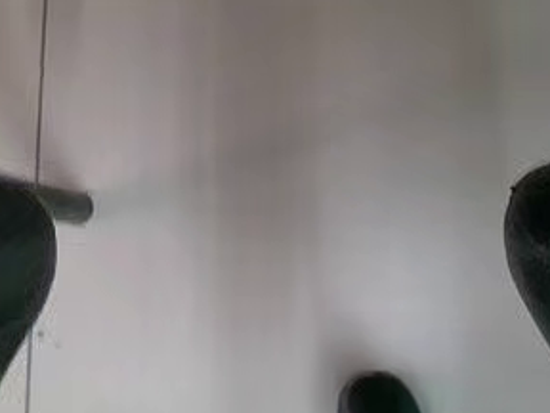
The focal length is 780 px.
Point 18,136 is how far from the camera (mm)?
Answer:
747 mm
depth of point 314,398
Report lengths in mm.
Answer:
707 mm
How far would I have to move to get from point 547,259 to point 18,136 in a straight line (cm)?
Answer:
71.7 cm
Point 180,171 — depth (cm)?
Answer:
73.3 cm
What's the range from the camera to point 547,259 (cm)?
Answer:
9.3 cm
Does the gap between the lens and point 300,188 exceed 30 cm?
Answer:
yes
